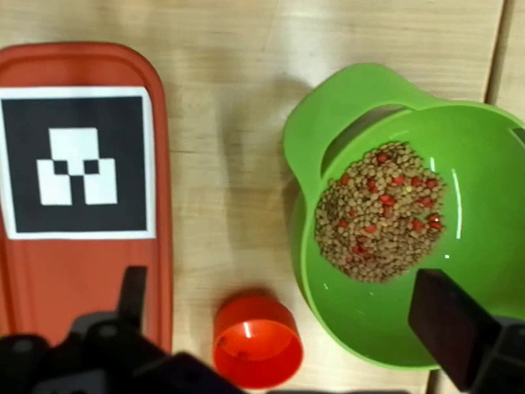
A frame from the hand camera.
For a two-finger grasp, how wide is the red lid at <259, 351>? approximately 7.2 centimetres
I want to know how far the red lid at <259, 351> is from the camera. approximately 41.9 centimetres
